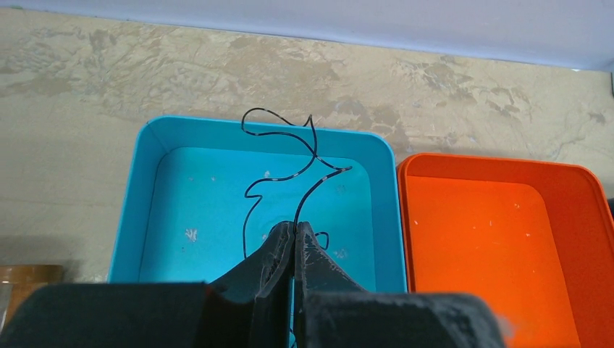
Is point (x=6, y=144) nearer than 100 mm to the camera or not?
nope
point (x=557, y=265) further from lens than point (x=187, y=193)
yep
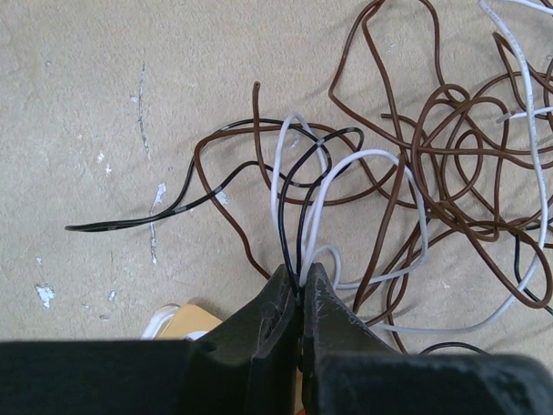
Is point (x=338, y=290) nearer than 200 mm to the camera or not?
yep
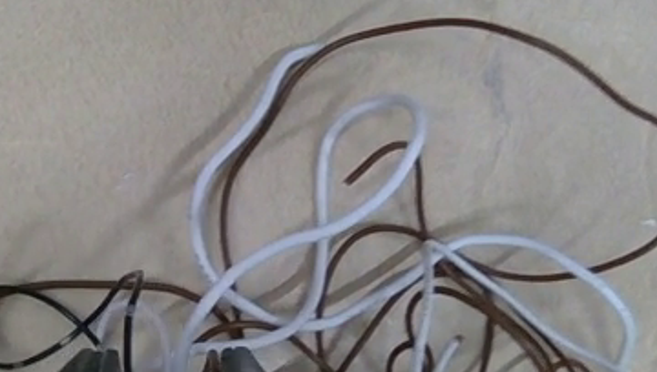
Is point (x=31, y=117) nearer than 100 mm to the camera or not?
nope
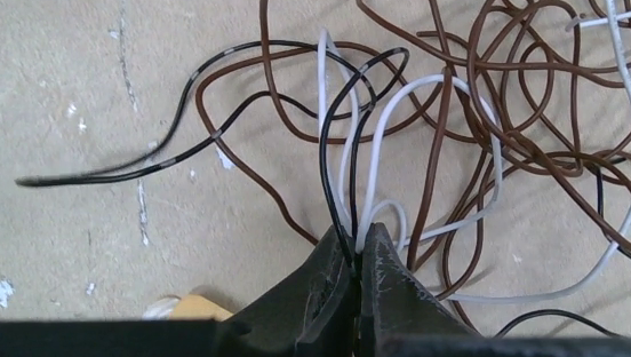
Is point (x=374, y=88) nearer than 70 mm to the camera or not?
nope
